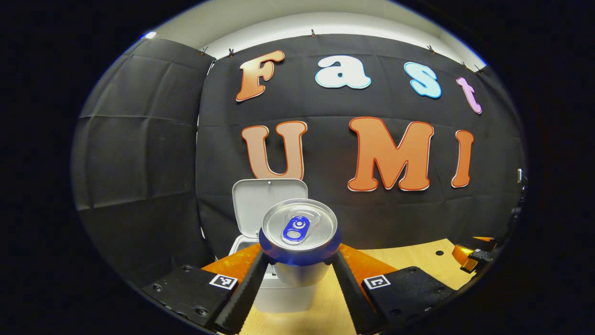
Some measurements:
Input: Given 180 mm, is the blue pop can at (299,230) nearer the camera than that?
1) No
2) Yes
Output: 2)
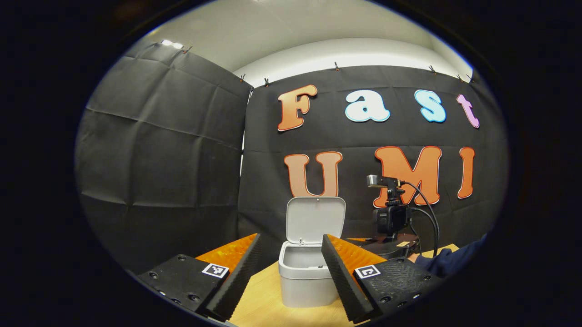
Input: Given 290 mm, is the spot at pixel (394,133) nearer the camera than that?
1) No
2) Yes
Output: 1)
